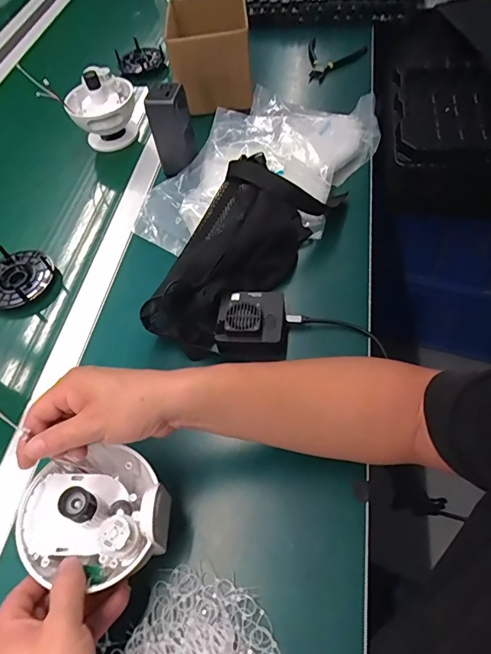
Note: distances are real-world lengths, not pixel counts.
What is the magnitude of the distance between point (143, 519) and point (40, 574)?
90mm

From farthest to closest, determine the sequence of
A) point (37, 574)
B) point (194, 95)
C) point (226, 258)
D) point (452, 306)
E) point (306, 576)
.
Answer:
point (452, 306), point (194, 95), point (226, 258), point (306, 576), point (37, 574)

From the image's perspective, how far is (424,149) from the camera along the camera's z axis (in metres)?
0.691

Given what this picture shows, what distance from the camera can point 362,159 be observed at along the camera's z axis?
66.8 cm

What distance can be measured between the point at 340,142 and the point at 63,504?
23.51 inches

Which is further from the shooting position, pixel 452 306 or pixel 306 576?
pixel 452 306

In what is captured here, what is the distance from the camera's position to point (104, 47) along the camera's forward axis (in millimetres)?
1103

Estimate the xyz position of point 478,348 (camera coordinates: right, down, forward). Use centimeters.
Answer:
(64.1, 6.0, 123.1)

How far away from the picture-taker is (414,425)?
37.0cm

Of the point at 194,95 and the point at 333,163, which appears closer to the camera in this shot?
the point at 333,163

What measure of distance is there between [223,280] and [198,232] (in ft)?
0.279

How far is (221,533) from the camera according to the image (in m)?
0.426

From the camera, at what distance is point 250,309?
0.510 m

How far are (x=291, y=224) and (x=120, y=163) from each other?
0.395 meters

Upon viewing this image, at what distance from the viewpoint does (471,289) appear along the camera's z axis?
1.049 meters

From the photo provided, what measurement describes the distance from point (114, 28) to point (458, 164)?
0.911 meters

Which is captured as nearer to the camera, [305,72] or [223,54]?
[223,54]

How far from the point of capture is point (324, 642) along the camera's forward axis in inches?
14.75

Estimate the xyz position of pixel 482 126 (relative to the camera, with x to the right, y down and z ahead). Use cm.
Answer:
(36.6, -31.1, 69.1)

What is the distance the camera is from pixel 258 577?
0.399 meters

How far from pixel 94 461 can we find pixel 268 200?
351 millimetres

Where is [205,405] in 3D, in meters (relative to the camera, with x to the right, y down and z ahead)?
(-0.032, 0.063, 0.361)

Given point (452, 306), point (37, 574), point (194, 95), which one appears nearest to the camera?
point (37, 574)
